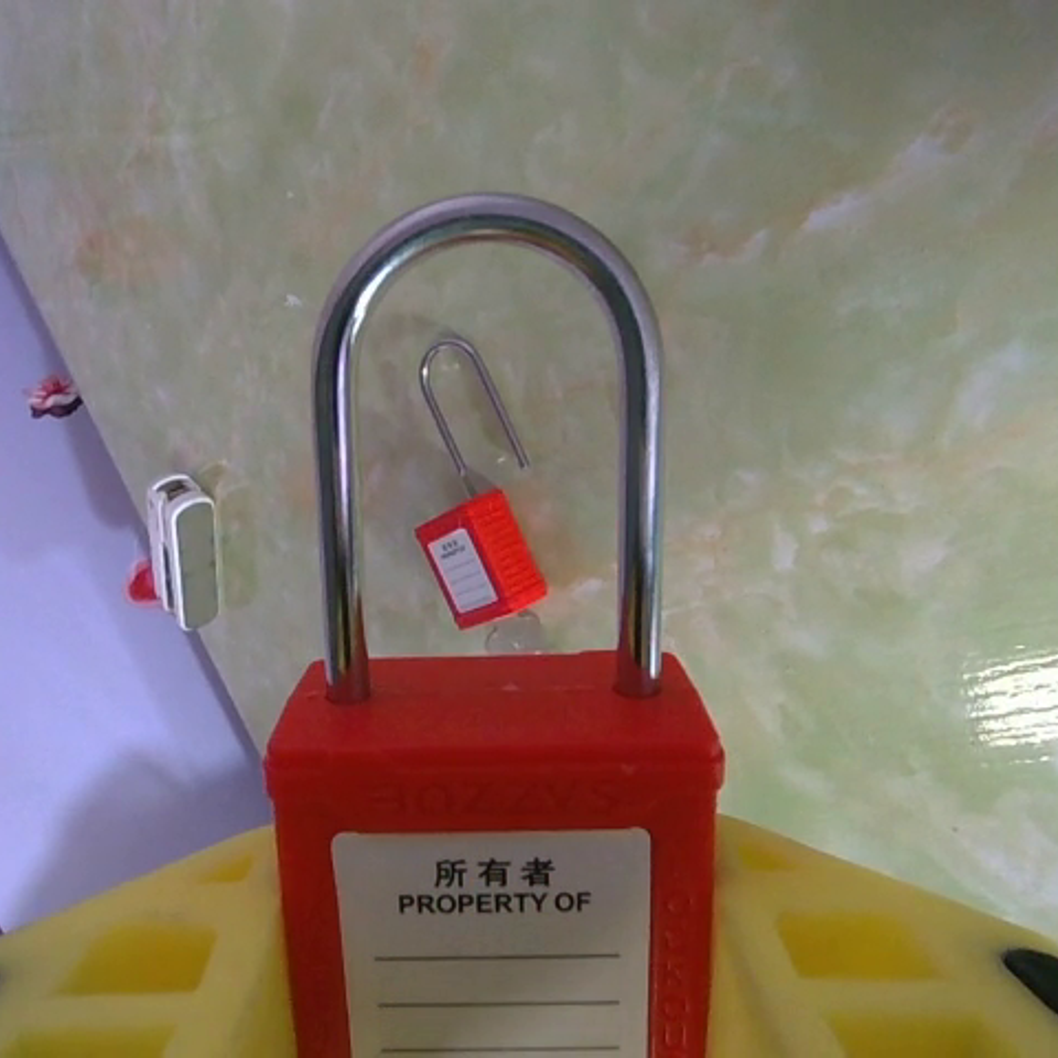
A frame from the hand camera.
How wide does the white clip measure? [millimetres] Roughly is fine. 42 mm
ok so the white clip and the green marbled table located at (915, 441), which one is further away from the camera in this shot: The white clip
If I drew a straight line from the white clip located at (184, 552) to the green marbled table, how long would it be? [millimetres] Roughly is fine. 428 mm
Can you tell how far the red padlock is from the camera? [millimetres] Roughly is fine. 70 mm
